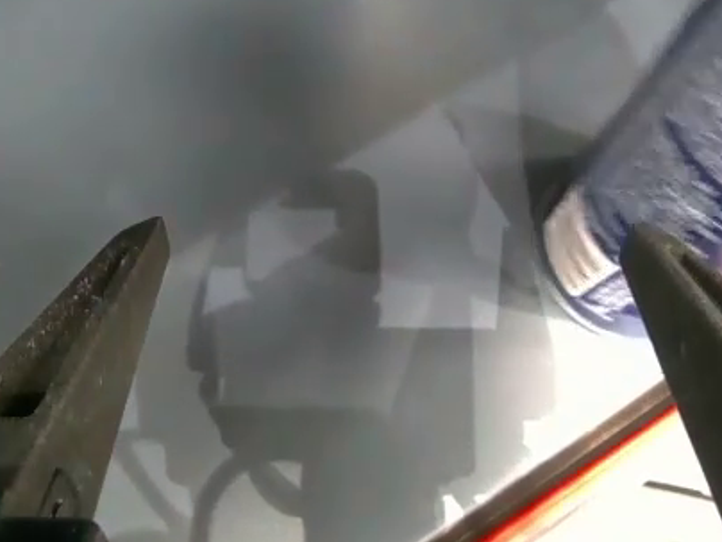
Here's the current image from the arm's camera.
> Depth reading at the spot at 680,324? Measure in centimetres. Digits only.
10.7
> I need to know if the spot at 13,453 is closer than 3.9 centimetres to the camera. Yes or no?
no
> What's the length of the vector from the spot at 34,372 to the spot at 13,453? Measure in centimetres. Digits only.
1.5
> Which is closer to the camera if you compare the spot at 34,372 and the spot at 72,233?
spot at 34,372
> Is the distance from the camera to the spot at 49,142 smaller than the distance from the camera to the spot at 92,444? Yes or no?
no
